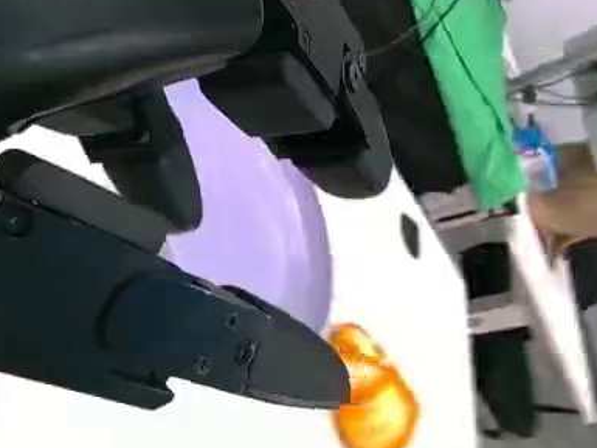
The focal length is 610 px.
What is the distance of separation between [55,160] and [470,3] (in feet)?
3.33

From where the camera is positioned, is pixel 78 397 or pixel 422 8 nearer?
pixel 78 397

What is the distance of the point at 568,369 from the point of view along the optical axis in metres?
1.27

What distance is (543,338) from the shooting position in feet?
4.10

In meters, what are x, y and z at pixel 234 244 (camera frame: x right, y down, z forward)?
(-0.043, 0.013, 0.411)

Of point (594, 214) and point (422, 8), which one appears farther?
point (594, 214)

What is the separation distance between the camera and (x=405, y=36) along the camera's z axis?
2.747 feet

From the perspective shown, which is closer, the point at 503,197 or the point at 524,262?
the point at 503,197

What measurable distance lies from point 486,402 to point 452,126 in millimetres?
1198

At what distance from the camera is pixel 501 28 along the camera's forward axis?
1432 millimetres

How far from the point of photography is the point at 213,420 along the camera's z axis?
0.34 metres

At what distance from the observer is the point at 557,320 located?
1.27m

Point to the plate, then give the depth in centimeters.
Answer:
(275, 228), 46.0 centimeters

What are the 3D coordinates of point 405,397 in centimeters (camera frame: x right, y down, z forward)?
(8.2, 13.4, 47.6)

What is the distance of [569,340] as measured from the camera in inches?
52.39

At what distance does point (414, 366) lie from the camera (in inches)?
25.22

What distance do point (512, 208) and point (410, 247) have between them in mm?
361

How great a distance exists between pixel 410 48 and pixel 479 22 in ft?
1.27
